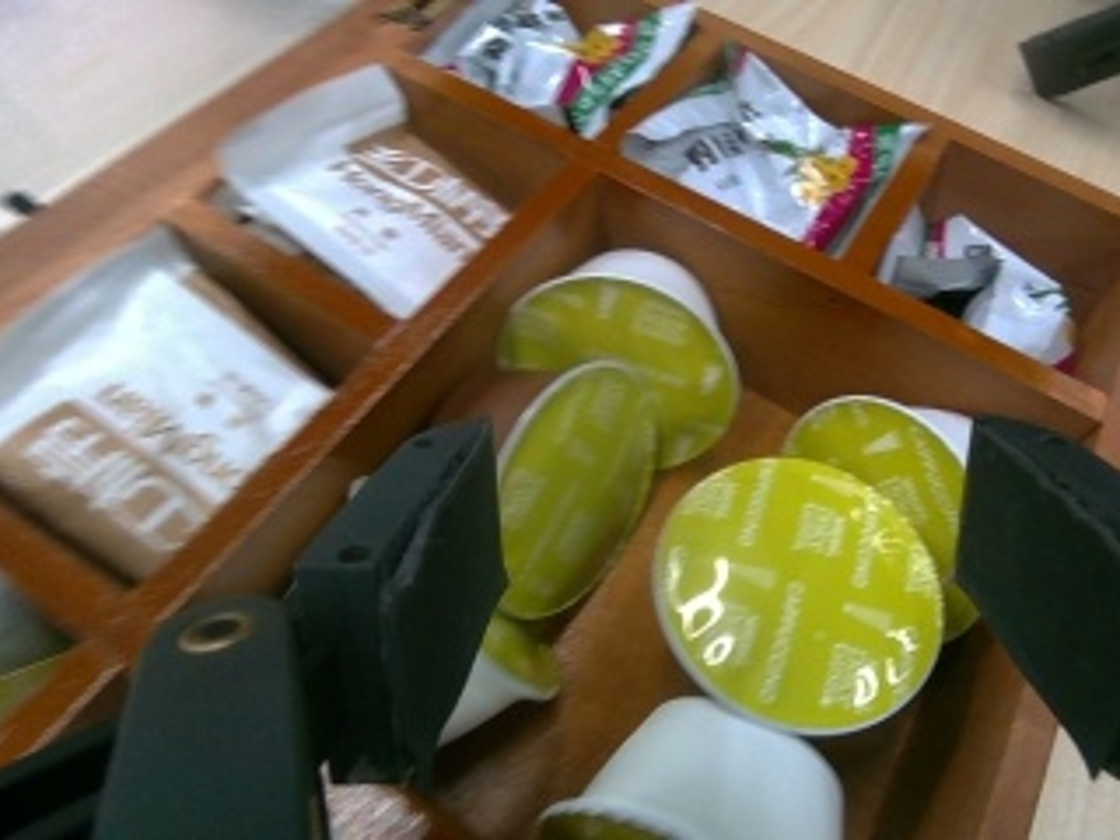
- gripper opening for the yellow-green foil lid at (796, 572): 2.1 in
